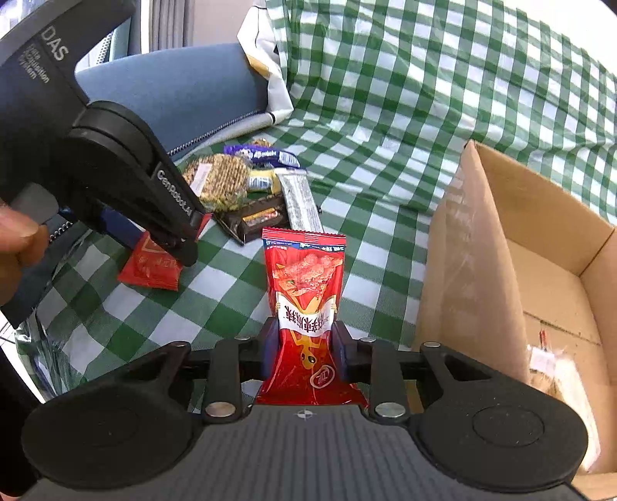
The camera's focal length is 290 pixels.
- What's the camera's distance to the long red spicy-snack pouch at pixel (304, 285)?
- 0.160 m
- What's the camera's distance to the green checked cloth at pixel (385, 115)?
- 0.510 m
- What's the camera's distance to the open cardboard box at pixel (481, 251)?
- 0.151 m
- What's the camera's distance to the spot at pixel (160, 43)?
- 0.629 m
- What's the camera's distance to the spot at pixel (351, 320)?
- 0.240 m
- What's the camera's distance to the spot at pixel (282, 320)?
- 0.144 m
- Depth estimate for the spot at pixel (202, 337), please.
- 0.205 m
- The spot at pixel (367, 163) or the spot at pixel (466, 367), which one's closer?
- the spot at pixel (466, 367)
